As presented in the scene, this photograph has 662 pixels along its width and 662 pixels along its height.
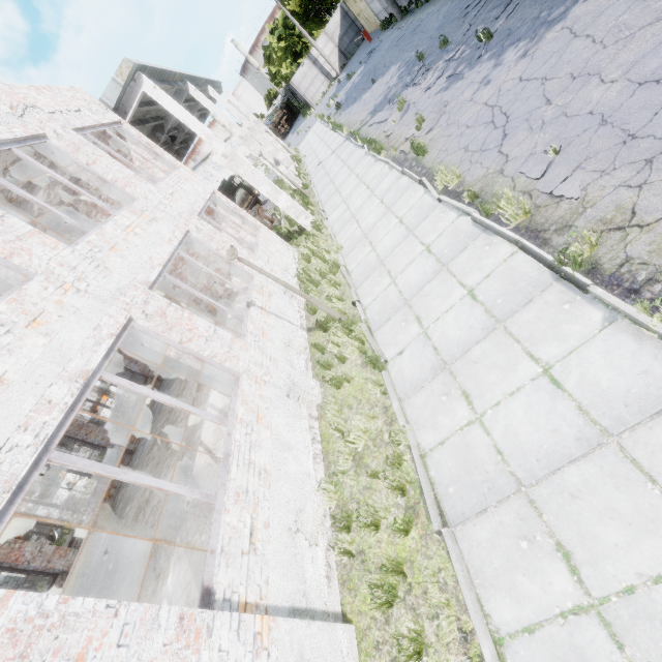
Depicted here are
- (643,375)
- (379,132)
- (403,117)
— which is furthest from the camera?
(379,132)

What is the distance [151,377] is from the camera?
17.7 m

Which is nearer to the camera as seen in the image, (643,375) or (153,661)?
(153,661)

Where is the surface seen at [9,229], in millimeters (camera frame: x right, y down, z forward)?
(-4723, -1498, 4867)

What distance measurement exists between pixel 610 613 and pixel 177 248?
938 centimetres

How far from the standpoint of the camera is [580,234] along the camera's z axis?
4582 millimetres

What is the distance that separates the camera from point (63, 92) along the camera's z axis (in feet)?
31.9

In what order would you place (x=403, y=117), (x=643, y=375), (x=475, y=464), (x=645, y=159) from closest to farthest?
(x=643, y=375)
(x=475, y=464)
(x=645, y=159)
(x=403, y=117)

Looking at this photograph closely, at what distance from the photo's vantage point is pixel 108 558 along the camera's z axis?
971 cm

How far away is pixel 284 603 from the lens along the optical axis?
161 inches

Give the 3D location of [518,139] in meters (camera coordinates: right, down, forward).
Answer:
(3.79, -3.87, 6.68)

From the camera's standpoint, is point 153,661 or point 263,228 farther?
point 263,228

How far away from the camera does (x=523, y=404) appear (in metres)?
4.03

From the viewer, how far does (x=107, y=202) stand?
12641 mm

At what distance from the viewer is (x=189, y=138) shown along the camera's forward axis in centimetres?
2914

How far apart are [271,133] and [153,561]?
105ft

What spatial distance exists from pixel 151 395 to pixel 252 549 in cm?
259

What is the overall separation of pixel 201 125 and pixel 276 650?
14.7m

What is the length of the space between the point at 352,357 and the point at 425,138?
7611 mm

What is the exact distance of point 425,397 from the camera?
206 inches

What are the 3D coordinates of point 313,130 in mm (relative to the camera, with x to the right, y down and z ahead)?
(-1560, -18292, 30250)

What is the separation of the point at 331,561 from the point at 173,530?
413 centimetres

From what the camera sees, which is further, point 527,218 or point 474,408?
point 527,218
